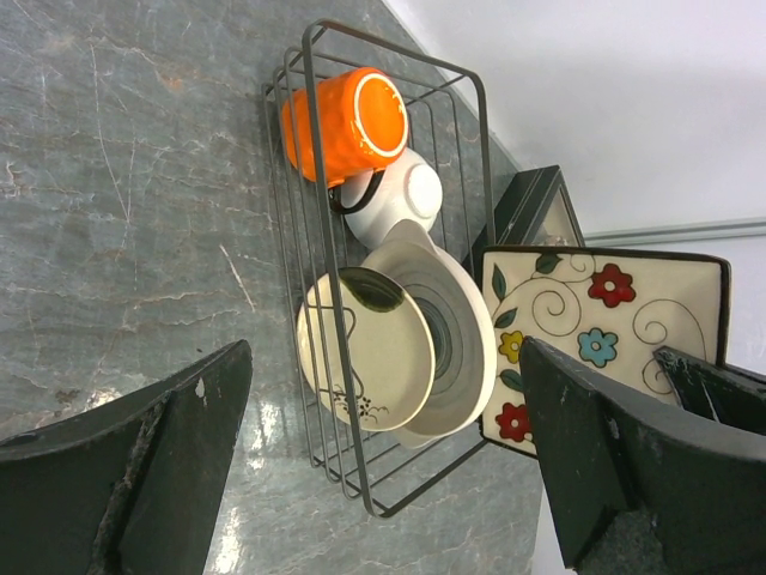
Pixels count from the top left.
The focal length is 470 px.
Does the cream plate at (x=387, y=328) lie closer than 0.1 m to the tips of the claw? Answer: No.
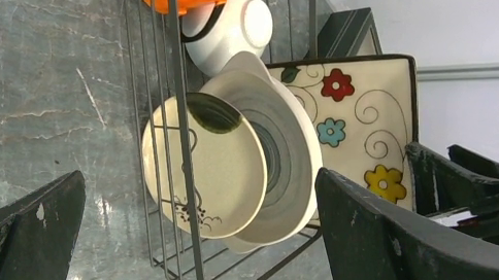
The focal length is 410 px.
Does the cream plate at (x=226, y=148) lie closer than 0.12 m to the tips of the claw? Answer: No.
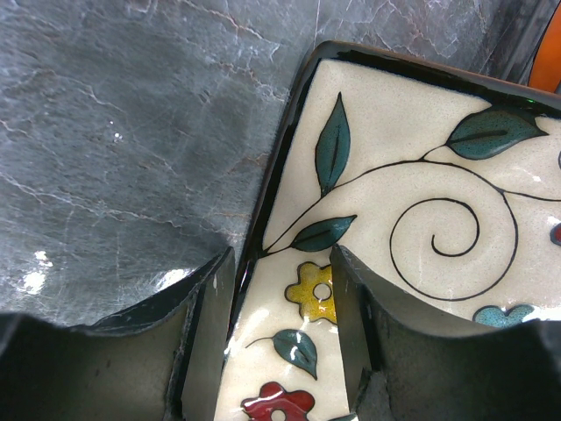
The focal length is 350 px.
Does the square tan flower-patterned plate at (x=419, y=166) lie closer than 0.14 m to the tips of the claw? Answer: Yes.
